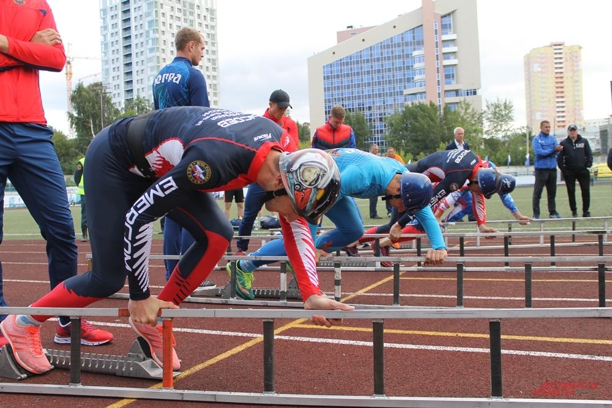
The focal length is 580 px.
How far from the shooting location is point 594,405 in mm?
2797

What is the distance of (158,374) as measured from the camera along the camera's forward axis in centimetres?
370

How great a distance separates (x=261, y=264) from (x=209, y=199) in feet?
8.68

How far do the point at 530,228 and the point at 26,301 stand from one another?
1036 cm

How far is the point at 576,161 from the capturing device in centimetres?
1444

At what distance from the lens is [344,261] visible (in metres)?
5.82

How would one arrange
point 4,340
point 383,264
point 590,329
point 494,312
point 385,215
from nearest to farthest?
point 494,312 → point 4,340 → point 590,329 → point 383,264 → point 385,215

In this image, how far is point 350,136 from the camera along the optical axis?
945 centimetres

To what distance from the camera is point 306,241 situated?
11.4 ft

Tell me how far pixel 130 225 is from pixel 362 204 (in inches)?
1021

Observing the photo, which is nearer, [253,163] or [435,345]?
[253,163]

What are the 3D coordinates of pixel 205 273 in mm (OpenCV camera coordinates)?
(-659, 455, 3785)

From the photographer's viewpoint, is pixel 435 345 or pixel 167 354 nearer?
pixel 167 354

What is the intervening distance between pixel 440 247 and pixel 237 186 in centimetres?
272

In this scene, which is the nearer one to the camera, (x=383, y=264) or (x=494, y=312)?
(x=494, y=312)

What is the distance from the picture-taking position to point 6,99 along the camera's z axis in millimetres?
3967

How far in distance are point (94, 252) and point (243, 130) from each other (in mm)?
1240

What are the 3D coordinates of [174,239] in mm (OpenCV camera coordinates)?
(-1300, 353, 5699)

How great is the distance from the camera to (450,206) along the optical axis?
10.9 meters

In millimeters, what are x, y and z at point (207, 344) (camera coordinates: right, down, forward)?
(-786, 1116, 4594)

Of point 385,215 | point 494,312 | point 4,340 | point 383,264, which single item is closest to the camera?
point 494,312

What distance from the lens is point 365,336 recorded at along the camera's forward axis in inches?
185

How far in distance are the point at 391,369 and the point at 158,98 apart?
11.1 ft
